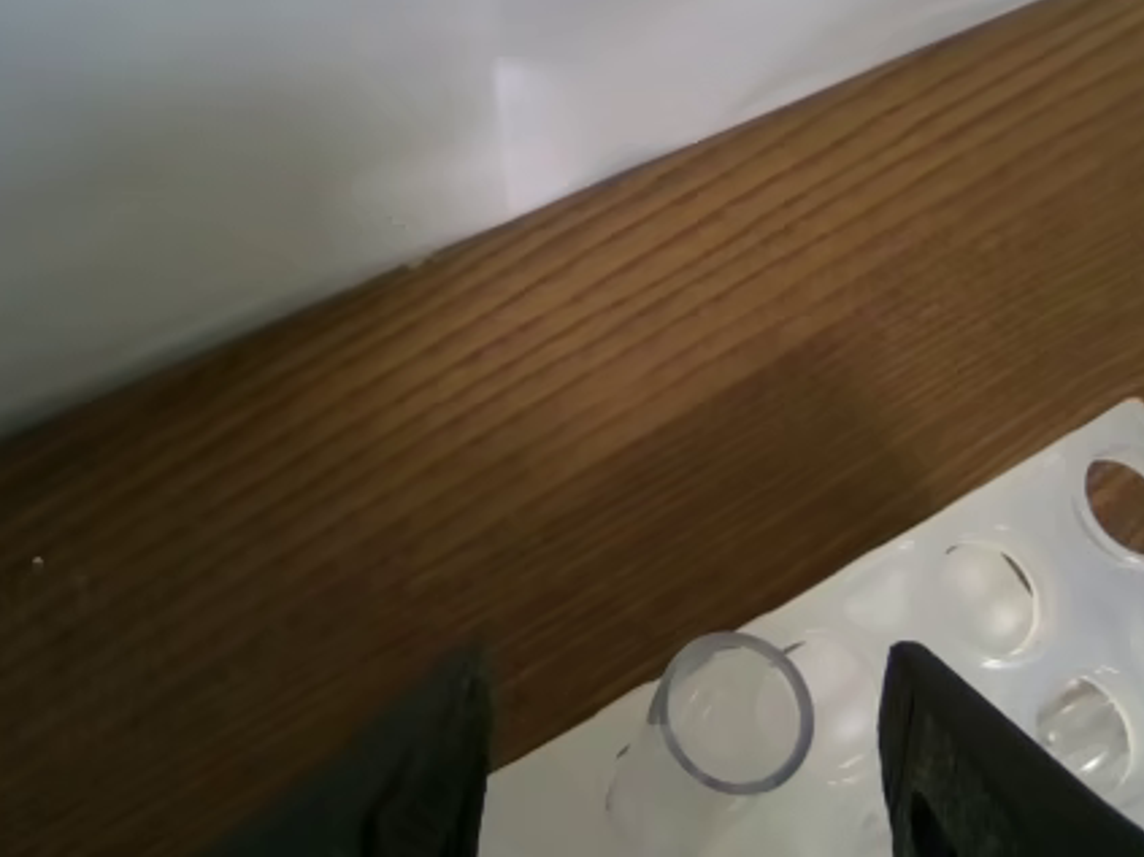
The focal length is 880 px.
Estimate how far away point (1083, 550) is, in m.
0.142
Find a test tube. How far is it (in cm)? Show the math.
Position in the image: (718, 750)
Endpoints: (648, 721), (774, 789)
Size in the image = sqrt((774 - 648)**2 + (789 - 721)**2) = 143 px
Real size ~ 2.0 cm
Depth = focal length * real size / size in the image = 880 * 2.0 / 143 = 12.3 cm
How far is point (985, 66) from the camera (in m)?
0.313
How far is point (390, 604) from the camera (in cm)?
21.0
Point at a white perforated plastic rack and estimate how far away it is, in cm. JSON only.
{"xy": [1056, 625], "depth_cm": 13.7}
